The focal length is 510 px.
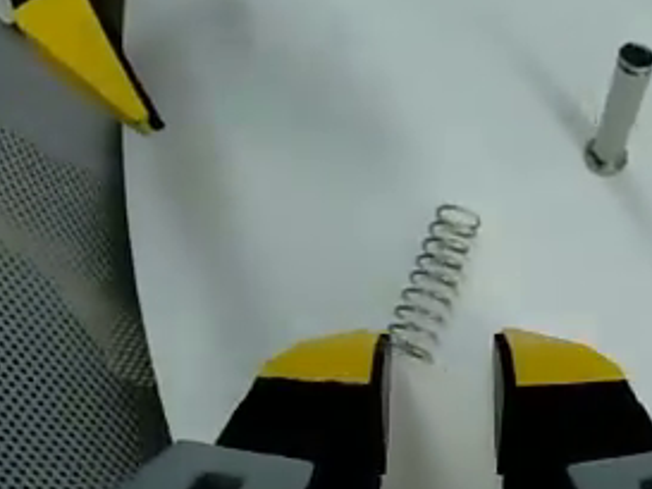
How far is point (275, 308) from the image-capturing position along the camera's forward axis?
18.1 centimetres

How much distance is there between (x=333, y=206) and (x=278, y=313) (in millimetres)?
46

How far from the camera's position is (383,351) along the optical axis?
0.111m

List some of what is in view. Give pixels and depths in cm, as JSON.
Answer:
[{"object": "loose spring", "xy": [435, 280], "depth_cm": 17.0}, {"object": "bare metal pin", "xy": [617, 108], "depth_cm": 13.5}]

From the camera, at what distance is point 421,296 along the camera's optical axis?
16.9cm

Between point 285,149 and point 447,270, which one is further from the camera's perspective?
point 285,149

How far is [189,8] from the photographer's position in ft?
0.889

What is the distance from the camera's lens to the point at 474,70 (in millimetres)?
200

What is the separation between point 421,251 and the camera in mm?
175

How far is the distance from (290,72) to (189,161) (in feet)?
0.205

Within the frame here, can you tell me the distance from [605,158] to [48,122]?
0.238m

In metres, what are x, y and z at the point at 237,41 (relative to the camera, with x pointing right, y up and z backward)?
(-0.049, 0.102, -0.245)

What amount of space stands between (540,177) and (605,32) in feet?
0.287

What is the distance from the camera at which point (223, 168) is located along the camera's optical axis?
0.698ft

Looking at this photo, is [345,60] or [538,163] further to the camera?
[345,60]

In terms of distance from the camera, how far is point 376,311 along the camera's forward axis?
171 millimetres

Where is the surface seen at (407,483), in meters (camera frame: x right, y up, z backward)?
(0.021, -0.076, -0.146)

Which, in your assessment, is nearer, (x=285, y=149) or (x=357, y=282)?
(x=357, y=282)
